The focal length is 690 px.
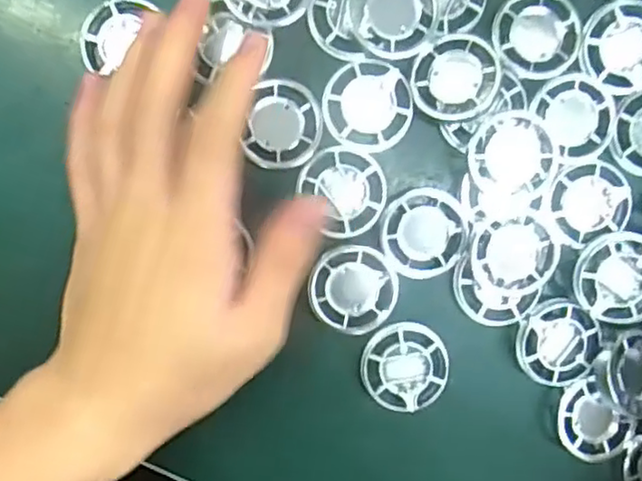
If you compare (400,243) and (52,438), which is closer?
(52,438)

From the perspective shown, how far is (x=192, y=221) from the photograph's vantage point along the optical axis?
25.4cm

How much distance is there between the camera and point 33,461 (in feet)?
0.844

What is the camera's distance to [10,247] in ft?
1.031

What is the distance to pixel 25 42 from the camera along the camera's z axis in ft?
0.987

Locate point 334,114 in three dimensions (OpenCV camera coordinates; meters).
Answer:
(0.006, -0.055, 0.299)

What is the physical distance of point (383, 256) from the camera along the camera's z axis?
11.86 inches

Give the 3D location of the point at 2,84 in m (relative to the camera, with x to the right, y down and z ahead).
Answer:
(-0.140, -0.069, 0.303)

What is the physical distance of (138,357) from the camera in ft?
0.842

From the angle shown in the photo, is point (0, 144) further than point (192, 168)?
Yes

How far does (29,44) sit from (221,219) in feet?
0.418

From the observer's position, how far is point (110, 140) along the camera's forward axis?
0.260 m

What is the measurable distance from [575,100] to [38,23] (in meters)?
0.237

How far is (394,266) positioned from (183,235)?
0.097m

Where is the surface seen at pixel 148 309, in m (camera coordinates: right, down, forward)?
(-0.064, 0.026, 0.256)

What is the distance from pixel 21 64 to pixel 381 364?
20.7 cm

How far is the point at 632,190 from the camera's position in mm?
308

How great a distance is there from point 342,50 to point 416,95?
3.7cm

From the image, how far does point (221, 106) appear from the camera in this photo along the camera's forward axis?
251 mm

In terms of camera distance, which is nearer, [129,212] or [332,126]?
[129,212]
